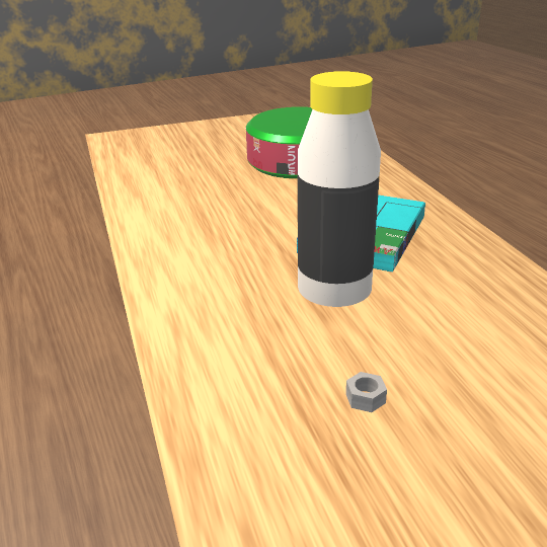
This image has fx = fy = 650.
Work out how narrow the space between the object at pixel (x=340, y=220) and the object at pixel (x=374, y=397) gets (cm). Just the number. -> 7
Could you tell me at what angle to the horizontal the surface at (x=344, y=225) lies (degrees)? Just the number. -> 90
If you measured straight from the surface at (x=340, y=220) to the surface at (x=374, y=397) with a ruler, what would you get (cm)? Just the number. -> 10
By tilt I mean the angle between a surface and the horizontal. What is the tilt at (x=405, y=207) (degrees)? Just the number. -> 0
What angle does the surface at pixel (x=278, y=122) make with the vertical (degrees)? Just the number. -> 90
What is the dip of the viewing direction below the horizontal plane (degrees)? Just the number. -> 31
